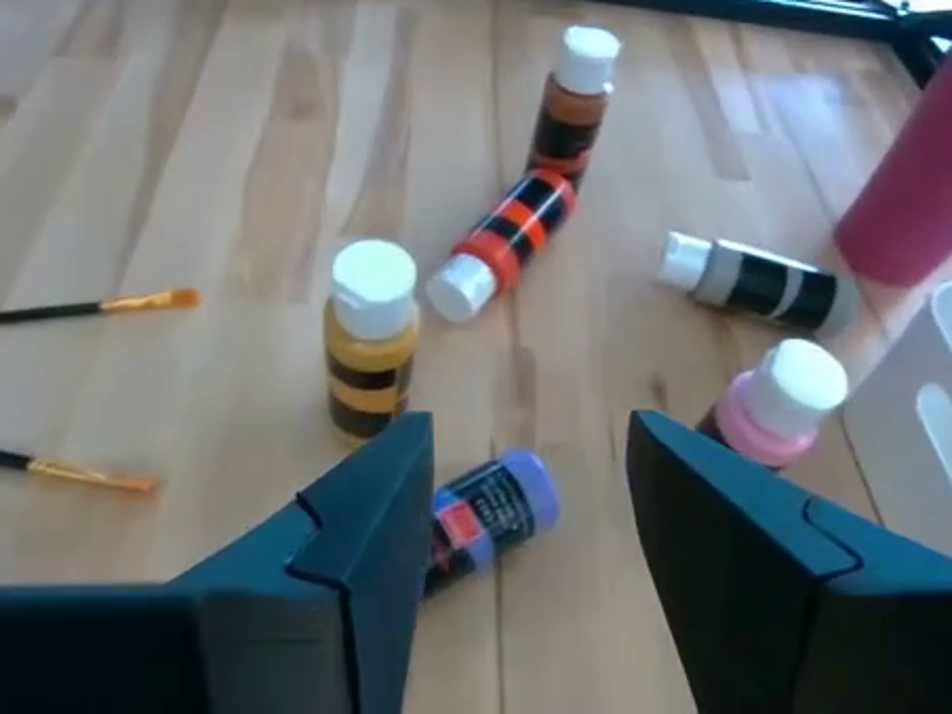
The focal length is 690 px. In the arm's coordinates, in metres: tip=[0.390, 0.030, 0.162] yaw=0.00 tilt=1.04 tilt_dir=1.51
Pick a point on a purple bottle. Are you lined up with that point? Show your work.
Purple bottle: pixel (496, 506)
Going straight down, the gripper lands at: (464, 682)
Error right in the picture ≈ 0.008 m
Error up in the picture ≈ 0.052 m
Picture right, in the arm's axes = (cos(yaw), sin(yaw)) = (cos(0.00), sin(0.00)) = (1.000, 0.000)
Picture up, in the arm's axes = (-sin(yaw), cos(yaw)) = (0.000, 1.000)
Move = error right × picture right + error up × picture up = 0.008 × (1.000, 0.000) + 0.052 × (0.000, 1.000) = (0.008, 0.052) m
Target = tip + move = (0.390, 0.030) + (0.008, 0.052) = (0.398, 0.082) m
Distance to move = √(0.008² + 0.052²) = 0.053 m
Lined up (within 0.02 m)? 0.053 ≥ 0.02, so no
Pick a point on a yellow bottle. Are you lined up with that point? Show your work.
Yellow bottle: pixel (369, 306)
Going straight down, the gripper lands at: (464, 682)
Error right in the picture ≈ -0.039 m
Error up in the picture ≈ 0.088 m
Picture right, in the arm's axes = (cos(yaw), sin(yaw)) = (cos(0.00), sin(0.00)) = (1.000, 0.000)
Picture up, in the arm's axes = (-sin(yaw), cos(yaw)) = (0.000, 1.000)
Move = error right × picture right + error up × picture up = -0.039 × (1.000, 0.000) + 0.088 × (0.000, 1.000) = (-0.039, 0.088) m
Target = tip + move = (0.390, 0.030) + (-0.039, 0.088) = (0.351, 0.118) m
Distance to move = √((-0.039)² + 0.088²) = 0.096 m
Lined up (within 0.02 m)? 0.096 ≥ 0.02, so no
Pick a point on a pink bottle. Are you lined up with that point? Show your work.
Pink bottle: pixel (763, 420)
Going straight down, the gripper lands at: (464, 682)
Error right in the picture ≈ 0.094 m
Error up in the picture ≈ 0.066 m
Picture right, in the arm's axes = (cos(yaw), sin(yaw)) = (cos(0.00), sin(0.00)) = (1.000, 0.000)
Picture up, in the arm's axes = (-sin(yaw), cos(yaw)) = (0.000, 1.000)
Move = error right × picture right + error up × picture up = 0.094 × (1.000, 0.000) + 0.066 × (0.000, 1.000) = (0.094, 0.066) m
Target = tip + move = (0.390, 0.030) + (0.094, 0.066) = (0.484, 0.096) m
Distance to move = √(0.094² + 0.066²) = 0.115 m
Lined up (within 0.02 m)? 0.115 ≥ 0.02, so no
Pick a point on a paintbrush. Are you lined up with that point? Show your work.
Paintbrush: pixel (182, 295)
Going straight down, the gripper lands at: (464, 682)
Error right in the picture ≈ -0.137 m
Error up in the picture ≈ 0.159 m
Picture right, in the arm's axes = (cos(yaw), sin(yaw)) = (cos(0.00), sin(0.00)) = (1.000, 0.000)
Picture up, in the arm's axes = (-sin(yaw), cos(yaw)) = (0.000, 1.000)
Move = error right × picture right + error up × picture up = -0.137 × (1.000, 0.000) + 0.159 × (0.000, 1.000) = (-0.137, 0.159) m
Target = tip + move = (0.390, 0.030) + (-0.137, 0.159) = (0.253, 0.189) m
Distance to move = √((-0.137)² + 0.159²) = 0.210 m
Lined up (within 0.02 m)? 0.210 ≥ 0.02, so no
